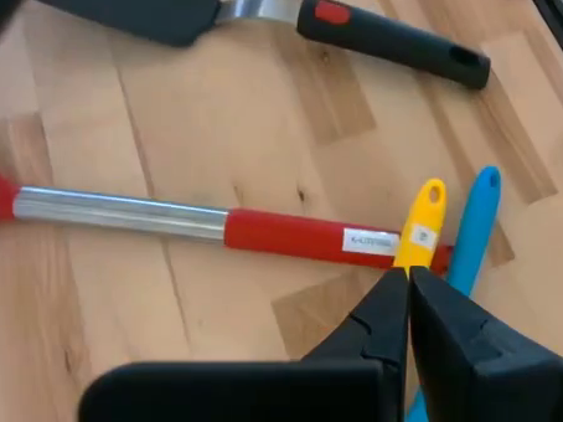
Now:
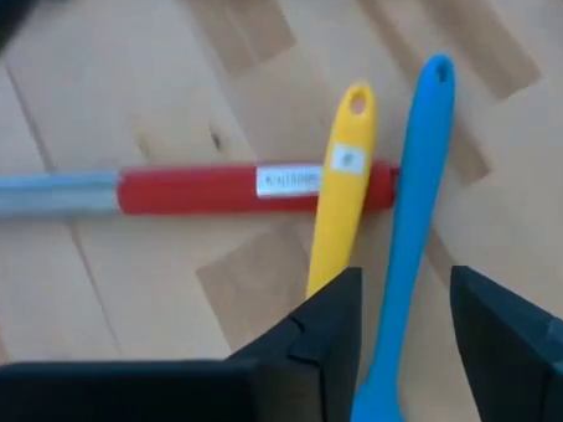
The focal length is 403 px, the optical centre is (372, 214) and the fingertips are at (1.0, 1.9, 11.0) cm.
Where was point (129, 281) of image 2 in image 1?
[212, 301]
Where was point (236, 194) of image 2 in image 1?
[323, 245]
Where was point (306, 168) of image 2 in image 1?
[382, 234]
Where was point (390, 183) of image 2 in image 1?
[445, 256]
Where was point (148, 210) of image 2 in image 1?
[246, 246]
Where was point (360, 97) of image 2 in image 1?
[436, 190]
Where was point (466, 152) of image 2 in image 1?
[499, 240]
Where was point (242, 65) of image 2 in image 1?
[329, 137]
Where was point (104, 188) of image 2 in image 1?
[211, 221]
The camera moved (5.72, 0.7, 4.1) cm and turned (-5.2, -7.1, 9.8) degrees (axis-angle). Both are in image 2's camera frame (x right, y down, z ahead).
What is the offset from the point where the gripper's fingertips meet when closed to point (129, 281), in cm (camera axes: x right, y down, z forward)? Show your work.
Same point in image 1: (212, 301)
Lens distortion: small
With the camera's turn undone = (212, 301) rotated by (5.2, 7.1, -9.8) degrees = (282, 281)
Parallax in x = 282 - 129 = 153 px
Pixels from centre = 282 - 372 = -90 px
Depth = (focal length * move right - pixels from centre * move ahead) / parallax = (403 * 5.72 - (-90) * 4.1) / 153 = (2305.16 - (-369)) / 153 = 2674.16 / 153 = 17.5 cm
Right of the camera = (x - centre x) * depth / focal length = (129 - 372) * 17.5 / 403 = -10.6 cm
Down from the camera = (y - centre y) * depth / focal length = (281 - 214) * 17.5 / 403 = 2.9 cm
Offset = (right, down, depth) - fingertips = (-10.6, 2.9, 17.5) - (1.0, 1.9, 11.0) = (-11.6, 1.0, 6.5) cm
Between the fingers? no
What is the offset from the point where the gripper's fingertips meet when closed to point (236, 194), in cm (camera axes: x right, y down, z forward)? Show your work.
Same point in image 1: (323, 245)
Lens distortion: small
With the camera's turn undone = (323, 245) rotated by (5.2, 7.1, -9.8) degrees = (376, 212)
Parallax in x = 376 - 236 = 140 px
Pixels from centre = 376 - 372 = 4 px
Depth = (focal length * move right - pixels from centre * move ahead) / parallax = (403 * 5.72 - 4 * 4.1) / 140 = (2305.16 - 16.4) / 140 = 2288.76 / 140 = 16.3 cm
Right of the camera = (x - centre x) * depth / focal length = (236 - 372) * 16.3 / 403 = -5.5 cm
Down from the camera = (y - centre y) * depth / focal length = (194 - 214) * 16.3 / 403 = -0.8 cm
Offset = (right, down, depth) - fingertips = (-5.5, -0.8, 16.3) - (1.0, 1.9, 11.0) = (-6.5, -2.7, 5.3) cm
Between the fingers? no
